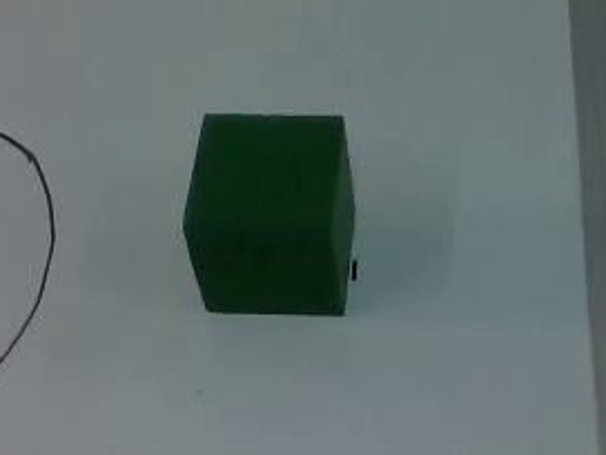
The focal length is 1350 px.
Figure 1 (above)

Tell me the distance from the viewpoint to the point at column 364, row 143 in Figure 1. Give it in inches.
20 inches
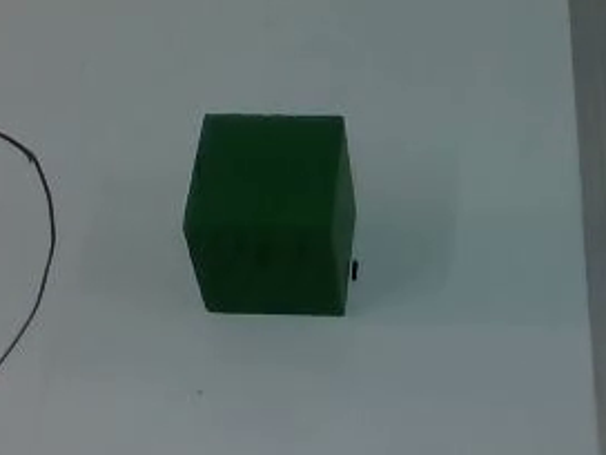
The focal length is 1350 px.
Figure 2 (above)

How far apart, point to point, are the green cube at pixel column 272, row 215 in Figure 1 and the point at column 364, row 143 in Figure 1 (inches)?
4 inches
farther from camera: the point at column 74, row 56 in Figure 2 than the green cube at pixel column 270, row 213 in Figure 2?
Yep
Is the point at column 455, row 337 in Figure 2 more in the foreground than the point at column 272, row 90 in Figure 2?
Yep
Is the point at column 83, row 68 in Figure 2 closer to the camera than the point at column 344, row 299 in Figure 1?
Nope
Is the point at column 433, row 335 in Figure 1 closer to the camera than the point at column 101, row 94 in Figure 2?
Yep
